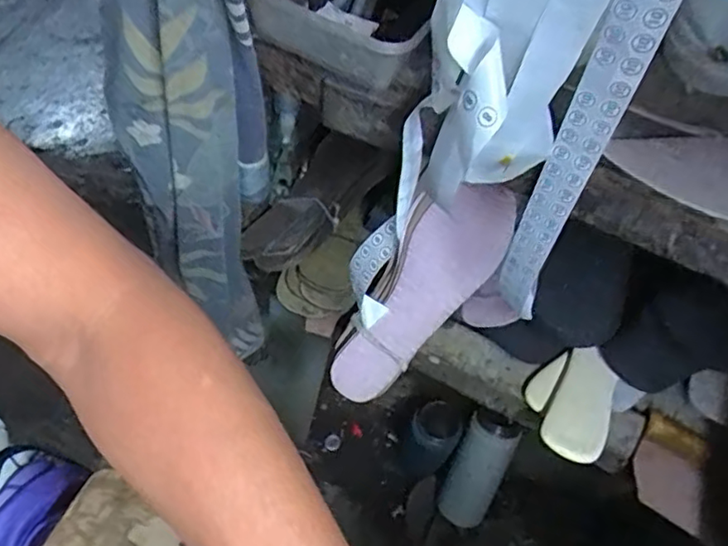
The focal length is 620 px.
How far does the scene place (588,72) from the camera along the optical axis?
1.042 ft

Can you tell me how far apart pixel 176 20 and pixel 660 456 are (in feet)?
1.664

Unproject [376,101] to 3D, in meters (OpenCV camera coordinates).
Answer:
(0.007, -0.108, 0.398)

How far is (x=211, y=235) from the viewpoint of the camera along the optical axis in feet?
1.625

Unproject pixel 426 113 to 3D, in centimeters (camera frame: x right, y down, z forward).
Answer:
(3.7, -9.8, 38.8)

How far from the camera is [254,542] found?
0.903ft

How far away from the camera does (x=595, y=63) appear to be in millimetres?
312

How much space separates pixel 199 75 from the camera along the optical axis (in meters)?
0.391

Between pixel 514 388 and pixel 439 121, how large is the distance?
0.968ft

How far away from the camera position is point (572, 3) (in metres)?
0.290

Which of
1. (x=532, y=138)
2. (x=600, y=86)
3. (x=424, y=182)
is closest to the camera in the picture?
(x=600, y=86)

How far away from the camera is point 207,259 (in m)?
0.519

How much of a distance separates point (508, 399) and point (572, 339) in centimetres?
7.9

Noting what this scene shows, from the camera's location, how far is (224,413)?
0.957 ft

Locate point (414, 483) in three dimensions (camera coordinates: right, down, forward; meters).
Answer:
(0.080, 0.342, 1.016)

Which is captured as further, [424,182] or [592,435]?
[592,435]

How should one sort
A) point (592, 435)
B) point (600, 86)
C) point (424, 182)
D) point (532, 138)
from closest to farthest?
1. point (600, 86)
2. point (532, 138)
3. point (424, 182)
4. point (592, 435)

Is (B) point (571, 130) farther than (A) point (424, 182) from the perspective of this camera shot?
No

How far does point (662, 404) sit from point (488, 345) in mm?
165

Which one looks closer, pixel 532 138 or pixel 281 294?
pixel 532 138

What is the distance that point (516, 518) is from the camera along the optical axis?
1.001 m

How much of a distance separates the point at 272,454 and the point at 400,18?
26.5 centimetres

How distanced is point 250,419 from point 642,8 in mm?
252
